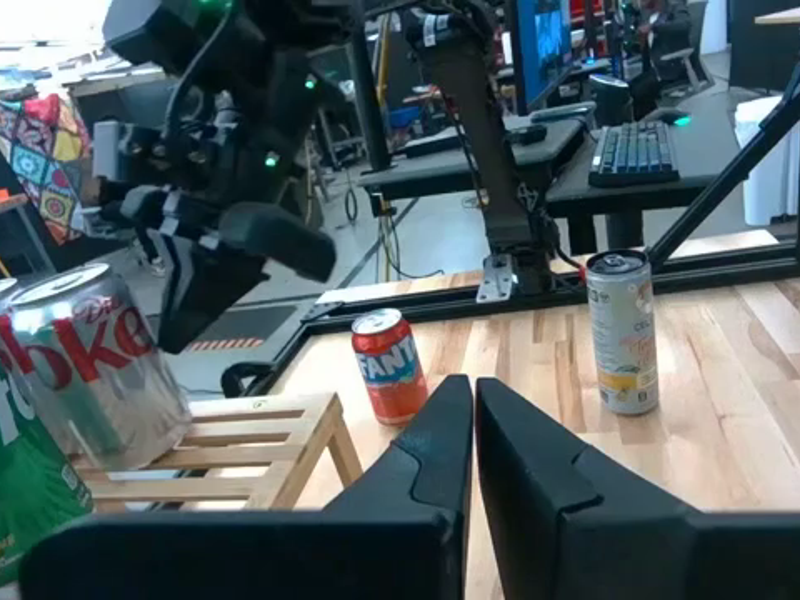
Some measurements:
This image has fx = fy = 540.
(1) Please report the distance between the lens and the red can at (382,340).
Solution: 0.553 m
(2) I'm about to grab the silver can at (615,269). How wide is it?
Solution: 0.053 m
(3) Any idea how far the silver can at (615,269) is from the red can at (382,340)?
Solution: 0.235 m
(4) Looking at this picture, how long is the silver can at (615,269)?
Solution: 0.160 m
